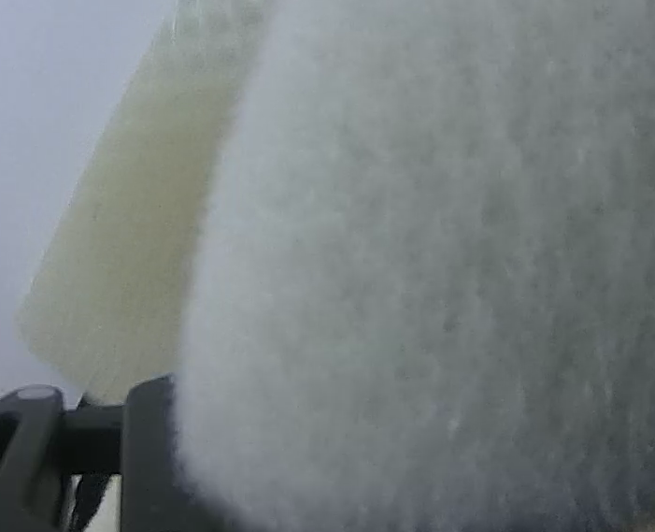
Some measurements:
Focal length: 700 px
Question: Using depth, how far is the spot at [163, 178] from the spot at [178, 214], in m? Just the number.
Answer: 0.059

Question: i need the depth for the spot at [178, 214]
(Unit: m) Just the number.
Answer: 0.995

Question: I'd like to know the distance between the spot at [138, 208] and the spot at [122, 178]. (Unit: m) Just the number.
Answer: 0.052

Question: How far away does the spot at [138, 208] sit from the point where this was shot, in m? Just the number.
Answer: 1.005

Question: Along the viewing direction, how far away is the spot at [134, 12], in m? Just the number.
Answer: 0.931

